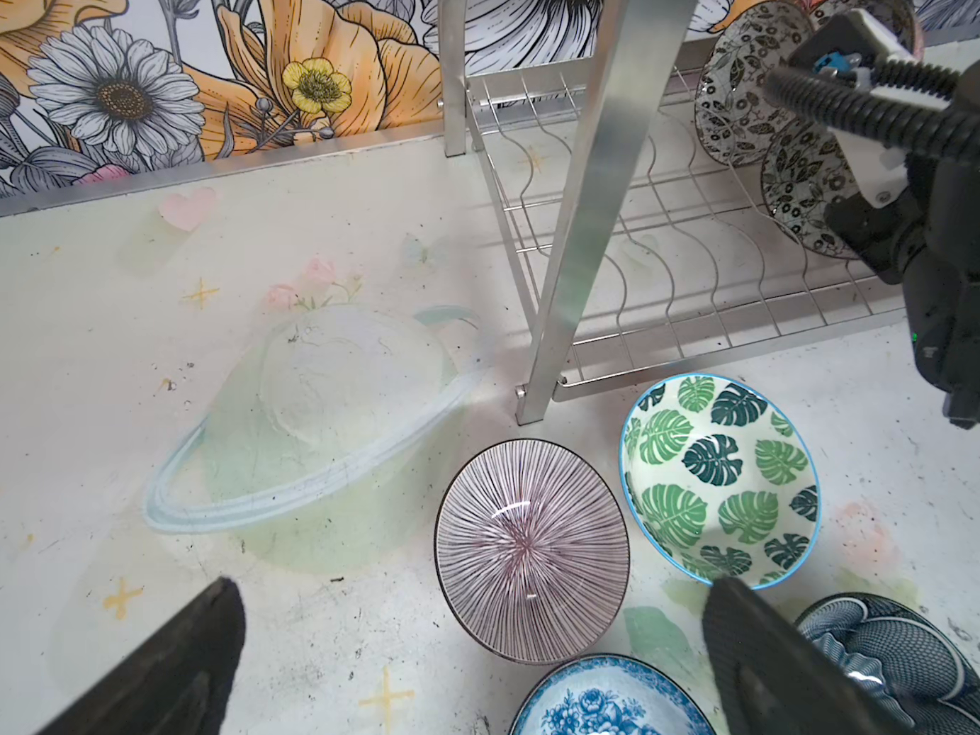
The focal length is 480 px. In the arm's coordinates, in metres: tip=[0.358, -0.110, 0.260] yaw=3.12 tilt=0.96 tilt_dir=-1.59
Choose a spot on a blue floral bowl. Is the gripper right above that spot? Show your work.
Blue floral bowl: at (605, 720)
Where the gripper would land: (476, 612)
Offset right in the image ≈ 0.075 m
Offset up in the image ≈ -0.053 m
Image right, in the arm's axes = (cos(yaw), sin(yaw)) = (cos(3.12), sin(3.12)) = (-1.000, 0.022)
Image up, in the arm's axes = (-sin(yaw), cos(yaw)) = (-0.022, -1.000)
Move = offset right × image right + offset up × image up = 0.075 × (-1.000, 0.022) + (-0.053) × (-0.022, -1.000) = (-0.074, 0.055) m
New position = tip + move = (0.358, -0.110) + (-0.074, 0.055) = (0.284, -0.055) m
Distance to move = √((-0.074)² + 0.055²) = 0.092 m
Lined up (within 0.02 m)? 0.092 ≥ 0.02, so no
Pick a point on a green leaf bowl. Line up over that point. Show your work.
Green leaf bowl: at (714, 457)
Where the gripper would land: (476, 612)
Offset right in the image ≈ 0.172 m
Offset up in the image ≈ 0.090 m
Image right, in the arm's axes = (cos(yaw), sin(yaw)) = (cos(3.12), sin(3.12)) = (-1.000, 0.022)
Image up, in the arm's axes = (-sin(yaw), cos(yaw)) = (-0.022, -1.000)
Move = offset right × image right + offset up × image up = 0.172 × (-1.000, 0.022) + 0.090 × (-0.022, -1.000) = (-0.174, -0.086) m
New position = tip + move = (0.358, -0.110) + (-0.174, -0.086) = (0.184, -0.196) m
Distance to move = √((-0.174)² + (-0.086)²) = 0.194 m
Lined up before the move (within 0.02 m)? 0.194 ≥ 0.02, so no
